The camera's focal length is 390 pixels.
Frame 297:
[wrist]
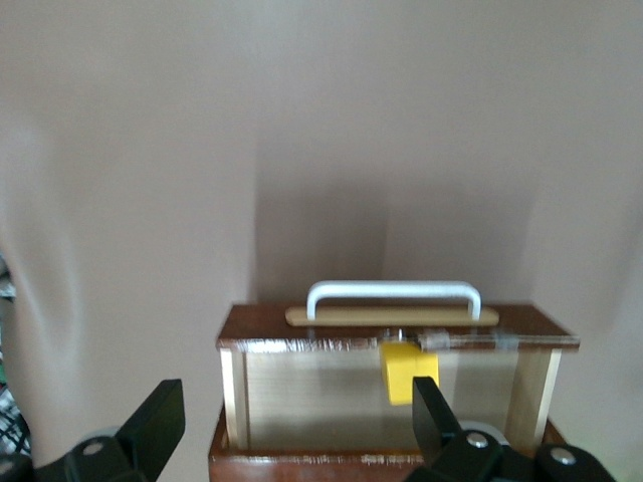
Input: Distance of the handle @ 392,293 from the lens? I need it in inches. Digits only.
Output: 14.0
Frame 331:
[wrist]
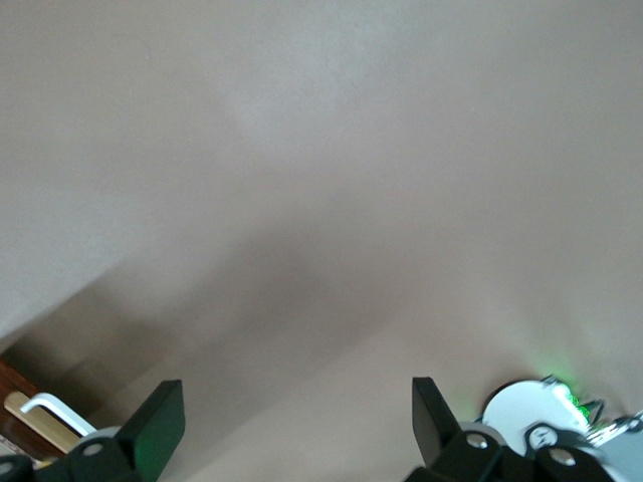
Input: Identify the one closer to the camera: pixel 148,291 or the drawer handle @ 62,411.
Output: drawer handle @ 62,411
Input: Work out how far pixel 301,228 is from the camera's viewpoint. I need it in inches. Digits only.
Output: 23.3
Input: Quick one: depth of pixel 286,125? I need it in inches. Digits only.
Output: 21.5
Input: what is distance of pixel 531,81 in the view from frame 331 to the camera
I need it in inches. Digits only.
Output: 21.9
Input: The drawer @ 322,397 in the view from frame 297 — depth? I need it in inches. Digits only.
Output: 16.8
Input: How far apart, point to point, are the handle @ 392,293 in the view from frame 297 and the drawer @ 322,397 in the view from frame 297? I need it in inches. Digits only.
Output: 6.1
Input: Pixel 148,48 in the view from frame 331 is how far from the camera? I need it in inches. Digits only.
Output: 19.8
